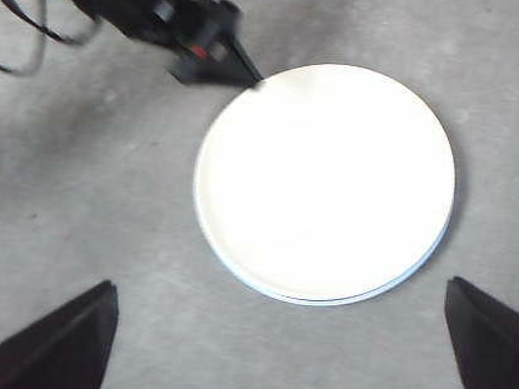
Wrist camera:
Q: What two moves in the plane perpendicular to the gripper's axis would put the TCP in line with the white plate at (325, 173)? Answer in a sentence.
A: The in-plane displacement from the gripper axis to the white plate at (325, 173) amounts to 3.8 centimetres right and 10.9 centimetres down.
